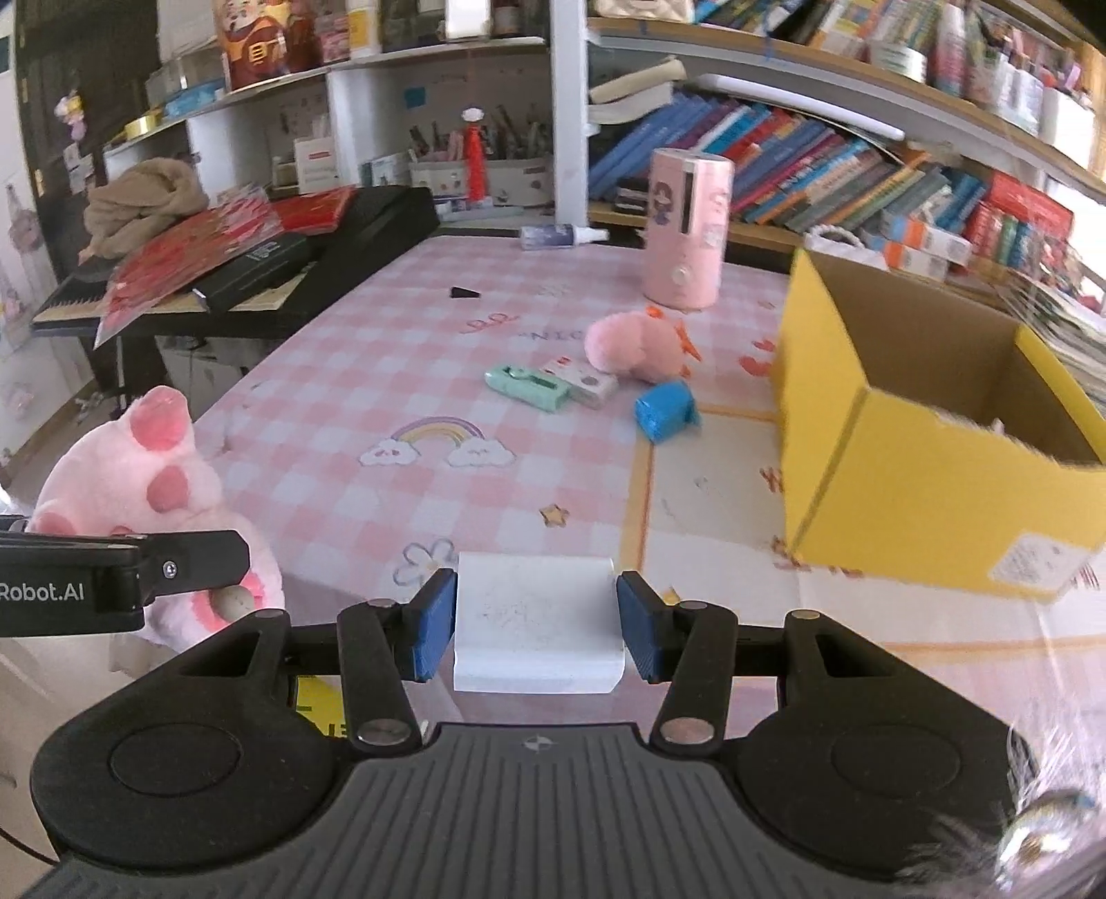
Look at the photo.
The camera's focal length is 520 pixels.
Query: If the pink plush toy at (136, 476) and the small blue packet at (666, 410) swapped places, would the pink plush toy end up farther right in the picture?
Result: yes
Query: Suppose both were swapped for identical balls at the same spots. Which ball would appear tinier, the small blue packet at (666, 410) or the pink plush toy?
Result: the small blue packet
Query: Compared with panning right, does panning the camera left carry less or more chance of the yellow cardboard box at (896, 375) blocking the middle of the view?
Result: less
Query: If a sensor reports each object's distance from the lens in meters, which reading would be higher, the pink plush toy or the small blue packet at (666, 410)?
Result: the small blue packet
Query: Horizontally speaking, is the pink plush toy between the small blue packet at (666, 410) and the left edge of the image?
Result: yes
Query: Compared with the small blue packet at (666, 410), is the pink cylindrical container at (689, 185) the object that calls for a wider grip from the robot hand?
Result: yes
